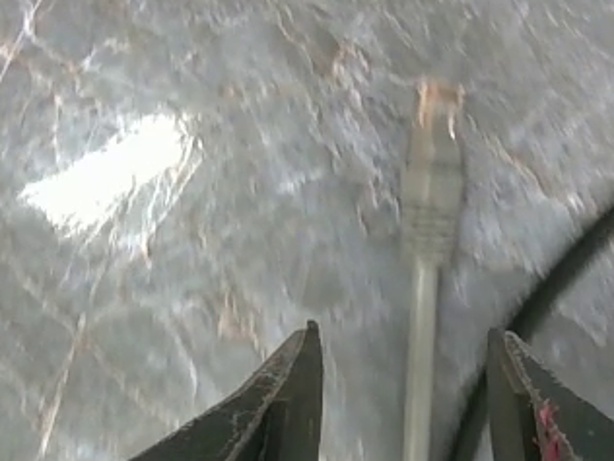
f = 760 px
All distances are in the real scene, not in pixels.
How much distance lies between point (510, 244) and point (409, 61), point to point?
About 2.0 inches apart.
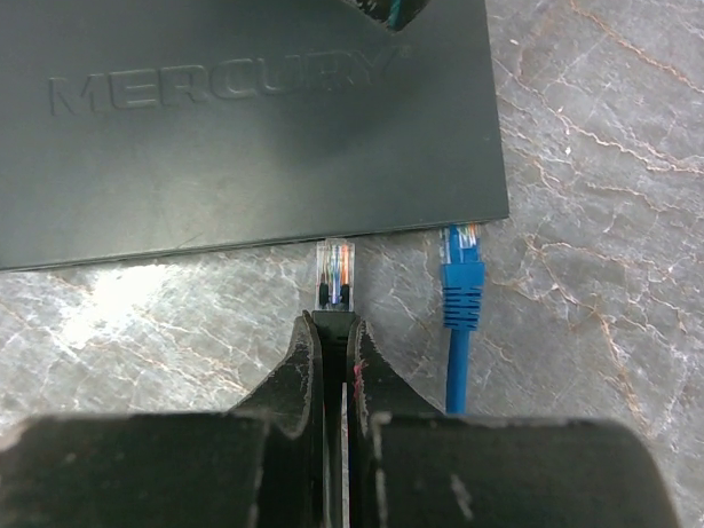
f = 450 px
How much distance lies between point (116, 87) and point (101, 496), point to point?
About 5.3 inches apart.
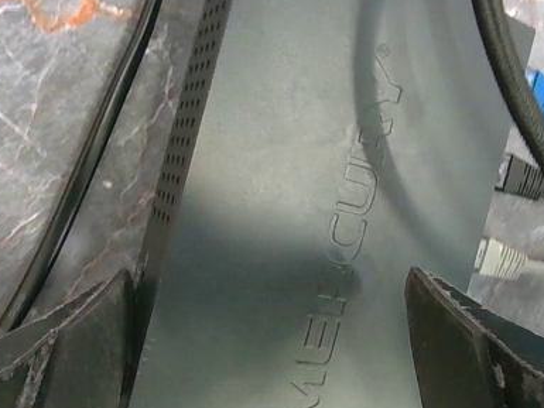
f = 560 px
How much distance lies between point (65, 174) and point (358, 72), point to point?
About 3.2 inches apart.
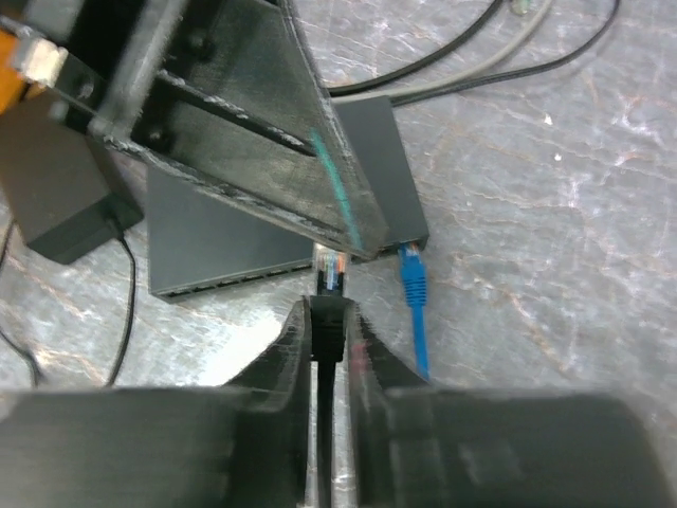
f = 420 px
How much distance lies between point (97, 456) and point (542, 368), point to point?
About 9.1 inches apart.
